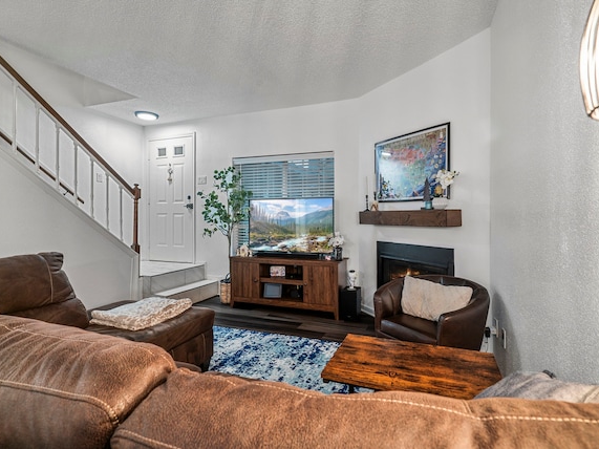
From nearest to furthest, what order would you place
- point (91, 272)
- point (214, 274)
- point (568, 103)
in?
point (568, 103), point (91, 272), point (214, 274)

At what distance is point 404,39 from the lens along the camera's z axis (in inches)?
107

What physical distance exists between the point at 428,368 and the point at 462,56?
2.75 meters

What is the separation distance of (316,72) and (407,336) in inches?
112

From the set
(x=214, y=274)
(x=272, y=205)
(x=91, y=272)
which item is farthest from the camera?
(x=214, y=274)

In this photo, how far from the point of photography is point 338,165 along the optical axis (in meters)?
4.24

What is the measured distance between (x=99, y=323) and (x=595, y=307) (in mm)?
2709

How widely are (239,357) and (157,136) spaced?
4360 mm

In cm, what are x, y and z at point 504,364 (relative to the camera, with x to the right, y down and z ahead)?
(150, 102, 217)

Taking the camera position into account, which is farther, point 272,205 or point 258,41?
point 272,205

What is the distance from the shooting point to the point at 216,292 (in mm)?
4878

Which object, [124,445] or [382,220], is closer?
[124,445]

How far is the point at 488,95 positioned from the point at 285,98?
2.50 meters

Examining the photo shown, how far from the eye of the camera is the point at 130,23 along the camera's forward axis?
266cm

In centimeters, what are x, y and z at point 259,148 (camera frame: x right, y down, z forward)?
(-61, -118, 475)

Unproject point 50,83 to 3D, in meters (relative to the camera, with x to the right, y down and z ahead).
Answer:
(-3.10, -1.76, 3.94)

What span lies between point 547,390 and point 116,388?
3.00 feet

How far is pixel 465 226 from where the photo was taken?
2752 millimetres

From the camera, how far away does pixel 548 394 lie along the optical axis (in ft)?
2.22

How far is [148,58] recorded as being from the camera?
3214mm

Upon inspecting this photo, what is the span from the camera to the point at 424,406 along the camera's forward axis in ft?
1.43

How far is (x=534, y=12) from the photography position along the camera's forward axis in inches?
61.4

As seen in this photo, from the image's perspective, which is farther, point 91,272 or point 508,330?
point 91,272
